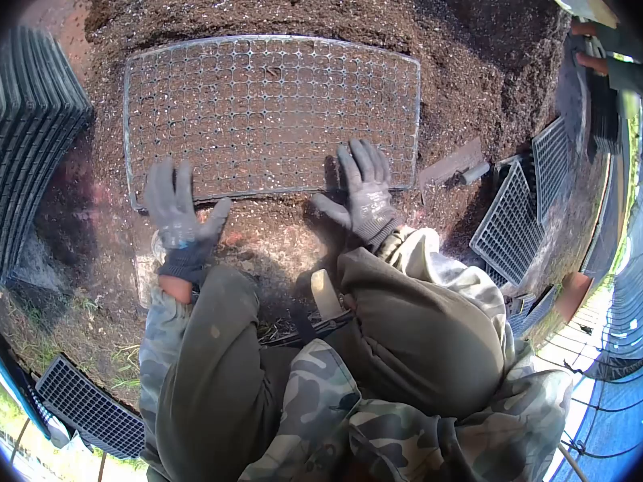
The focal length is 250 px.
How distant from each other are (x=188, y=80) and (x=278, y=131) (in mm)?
176

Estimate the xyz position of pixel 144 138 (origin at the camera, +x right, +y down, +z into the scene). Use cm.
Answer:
(-28.0, -16.4, 29.3)

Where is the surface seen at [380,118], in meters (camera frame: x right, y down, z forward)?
(0.105, -0.218, 0.393)

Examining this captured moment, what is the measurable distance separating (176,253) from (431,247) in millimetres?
395

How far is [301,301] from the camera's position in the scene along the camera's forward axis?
1.834 feet

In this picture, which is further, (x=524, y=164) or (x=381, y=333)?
(x=524, y=164)

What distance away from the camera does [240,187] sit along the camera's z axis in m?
0.38

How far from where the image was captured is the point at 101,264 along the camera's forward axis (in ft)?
1.26

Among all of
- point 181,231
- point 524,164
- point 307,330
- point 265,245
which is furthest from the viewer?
point 524,164

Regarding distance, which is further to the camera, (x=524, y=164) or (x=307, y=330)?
(x=524, y=164)

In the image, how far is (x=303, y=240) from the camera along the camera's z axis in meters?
0.50

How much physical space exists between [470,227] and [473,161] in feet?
0.66

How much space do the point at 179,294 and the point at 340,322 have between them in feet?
0.86

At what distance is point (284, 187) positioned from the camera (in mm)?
402

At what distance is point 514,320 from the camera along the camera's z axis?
1.01 m

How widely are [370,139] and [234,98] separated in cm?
24.1

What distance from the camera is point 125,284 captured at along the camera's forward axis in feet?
1.38

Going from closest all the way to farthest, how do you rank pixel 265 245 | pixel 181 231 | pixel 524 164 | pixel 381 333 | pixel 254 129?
pixel 381 333
pixel 181 231
pixel 254 129
pixel 265 245
pixel 524 164

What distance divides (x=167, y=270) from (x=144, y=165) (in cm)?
17.4

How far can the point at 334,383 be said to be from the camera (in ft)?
0.70

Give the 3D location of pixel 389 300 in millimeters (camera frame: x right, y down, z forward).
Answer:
(74, 65, 257)

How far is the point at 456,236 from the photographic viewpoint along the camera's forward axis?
0.63 meters

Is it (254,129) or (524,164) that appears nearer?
(254,129)
